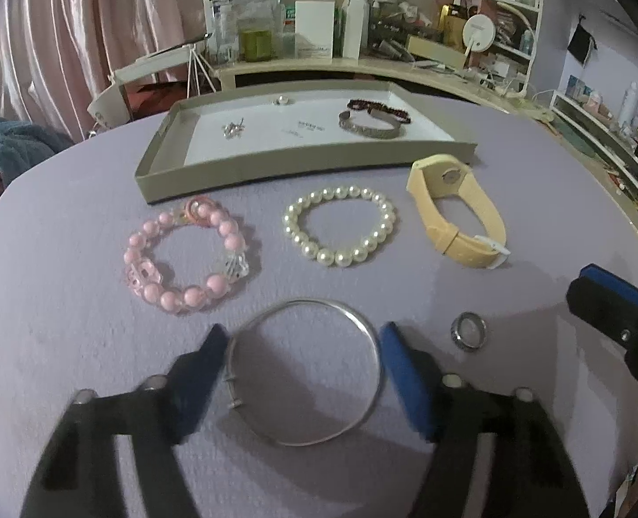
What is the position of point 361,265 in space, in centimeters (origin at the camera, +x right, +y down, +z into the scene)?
(2.4, 0.4, 15.1)

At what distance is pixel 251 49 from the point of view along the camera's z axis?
0.53 meters

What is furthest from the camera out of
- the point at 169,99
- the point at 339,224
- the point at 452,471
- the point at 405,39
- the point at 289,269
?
the point at 405,39

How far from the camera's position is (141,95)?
21.67 inches

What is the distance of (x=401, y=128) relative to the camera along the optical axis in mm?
274

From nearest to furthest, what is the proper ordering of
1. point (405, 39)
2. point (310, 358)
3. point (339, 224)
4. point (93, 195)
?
point (310, 358) → point (339, 224) → point (93, 195) → point (405, 39)

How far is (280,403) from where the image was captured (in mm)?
104

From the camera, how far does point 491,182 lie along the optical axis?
0.22 meters

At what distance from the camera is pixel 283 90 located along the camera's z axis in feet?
1.00

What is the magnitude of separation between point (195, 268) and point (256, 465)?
0.363 feet

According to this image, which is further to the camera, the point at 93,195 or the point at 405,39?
the point at 405,39

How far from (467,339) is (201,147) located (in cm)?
27.1

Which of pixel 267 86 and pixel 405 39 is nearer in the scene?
pixel 267 86

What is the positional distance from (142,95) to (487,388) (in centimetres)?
91.1

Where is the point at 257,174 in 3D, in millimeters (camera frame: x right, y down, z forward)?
(-45, -62, 189)

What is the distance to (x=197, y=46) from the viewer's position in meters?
0.44

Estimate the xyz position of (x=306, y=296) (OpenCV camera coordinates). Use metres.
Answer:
(-0.007, 0.019, 0.138)

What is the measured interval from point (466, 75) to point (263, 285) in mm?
991

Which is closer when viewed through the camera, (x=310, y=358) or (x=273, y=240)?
(x=310, y=358)

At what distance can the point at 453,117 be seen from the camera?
32.9 cm

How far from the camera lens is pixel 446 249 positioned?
154mm

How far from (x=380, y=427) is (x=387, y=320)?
5.4 cm

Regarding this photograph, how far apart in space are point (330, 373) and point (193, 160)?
0.702ft
